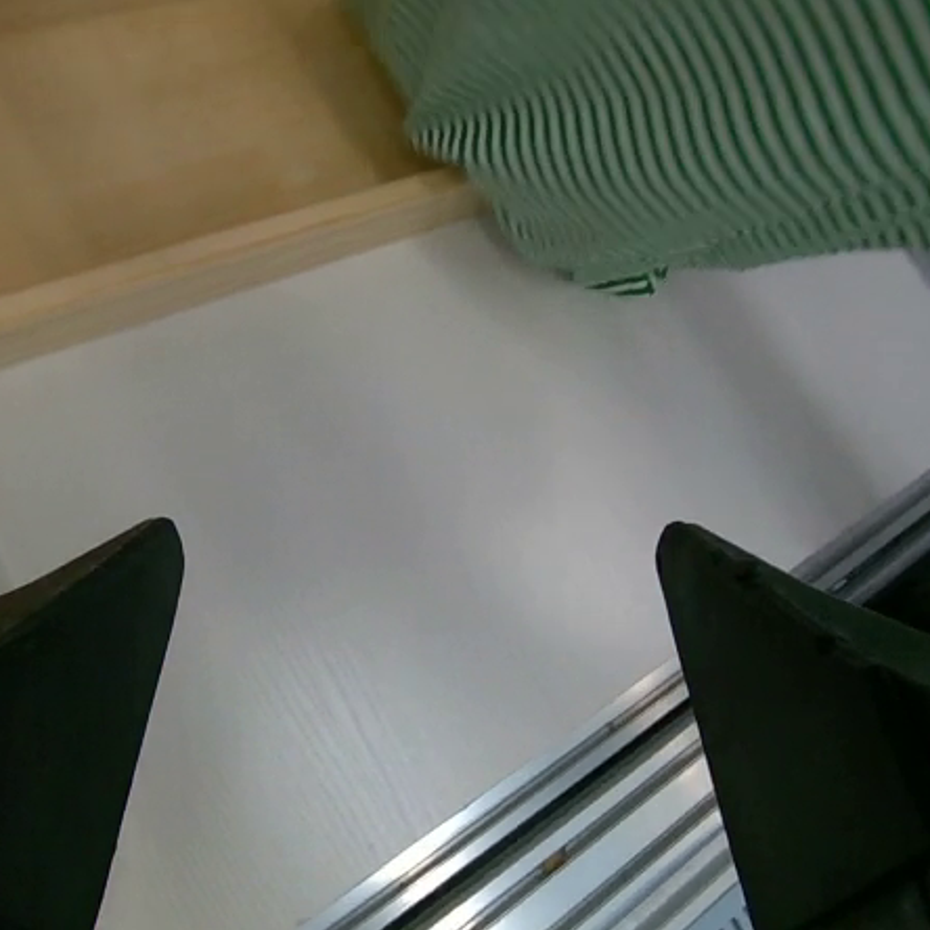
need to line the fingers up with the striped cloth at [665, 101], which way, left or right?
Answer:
Right.
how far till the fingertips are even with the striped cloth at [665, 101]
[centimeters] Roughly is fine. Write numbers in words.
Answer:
Thirty centimetres.
